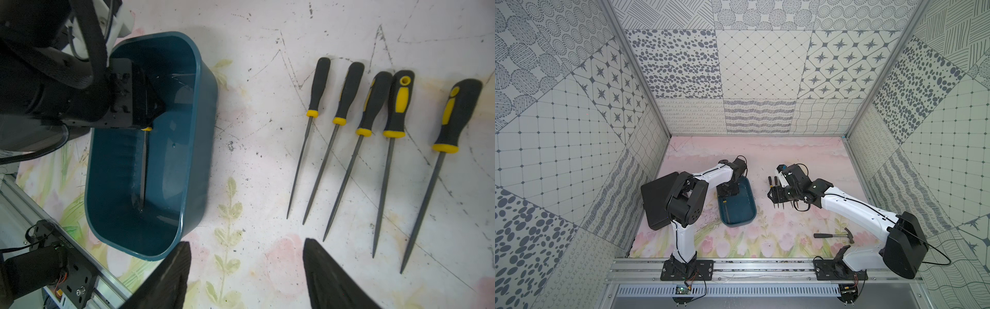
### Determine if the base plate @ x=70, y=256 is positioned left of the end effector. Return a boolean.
true

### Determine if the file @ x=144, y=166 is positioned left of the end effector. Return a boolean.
true

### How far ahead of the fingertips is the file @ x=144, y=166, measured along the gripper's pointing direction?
roughly 17.8 cm

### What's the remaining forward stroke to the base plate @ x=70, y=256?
roughly 14.2 cm

